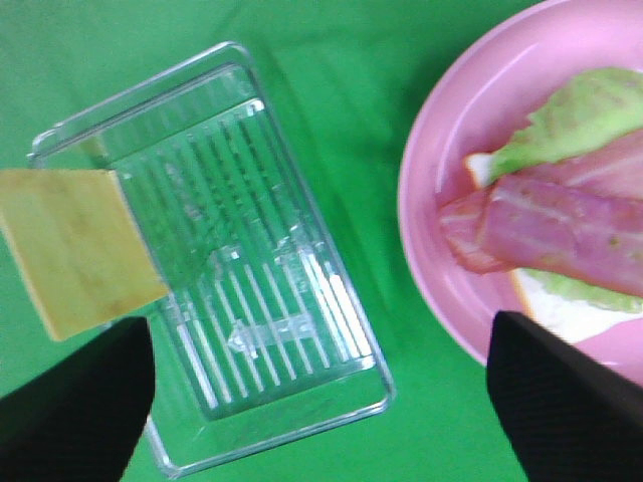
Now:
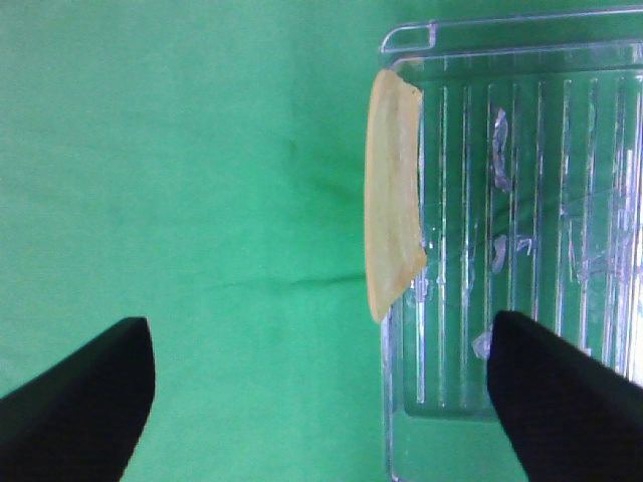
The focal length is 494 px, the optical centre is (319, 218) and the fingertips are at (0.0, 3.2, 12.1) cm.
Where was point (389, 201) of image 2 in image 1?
[73, 256]
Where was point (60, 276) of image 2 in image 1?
out of view
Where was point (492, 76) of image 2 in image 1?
[156, 143]
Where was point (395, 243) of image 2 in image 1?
[97, 284]
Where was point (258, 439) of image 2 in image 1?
out of view
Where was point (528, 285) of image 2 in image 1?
[247, 281]
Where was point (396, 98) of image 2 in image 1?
[58, 183]
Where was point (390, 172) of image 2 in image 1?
[67, 236]
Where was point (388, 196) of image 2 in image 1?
[69, 253]
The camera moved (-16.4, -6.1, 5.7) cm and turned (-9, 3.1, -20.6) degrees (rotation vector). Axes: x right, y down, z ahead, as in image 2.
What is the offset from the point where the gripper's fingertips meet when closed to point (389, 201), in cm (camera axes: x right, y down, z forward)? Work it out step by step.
Match in image 1: (73, 256)
Lens distortion: small
Without the rotation = (73, 256) rotated by (9, -3.1, 20.6) degrees = (52, 82)
Shift in x = 52 - 389 = -337 px
Pixels from centre = 52 - 319 = -267 px
Depth = (focal length · move right - pixels from centre · move ahead) / shift = (494 · (-16.4) - (-267) · 5.7) / (-337) = (-8101.6 - (-1521.9)) / (-337) = -6579.7 / (-337) = 19.5 cm
Right of the camera = (x - centre x) · depth / focal length = (389 - 319) · 19.5 / 494 = 2.8 cm
Down from the camera = (y - centre y) · depth / focal length = (201 - 218) · 19.5 / 494 = -0.7 cm
From the fingertips = (right, down, depth) - fingertips = (2.8, -0.7, 19.5) - (0.0, 3.2, 12.1) = (2.8, -3.9, 7.4) cm
Between the fingers? no
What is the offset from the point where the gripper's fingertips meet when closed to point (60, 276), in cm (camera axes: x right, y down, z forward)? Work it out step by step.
Match in image 1: out of view, so can't triangulate
Depth ≈ 28.6 cm
Right of the camera ≈ -14.8 cm
Down from the camera ≈ 3.3 cm
From the fingertips = (right, down, depth) - fingertips = (-14.8, 3.3, 28.6) - (0.0, 3.2, 12.1) = (-14.8, 0.1, 16.5) cm
Between the fingers? no
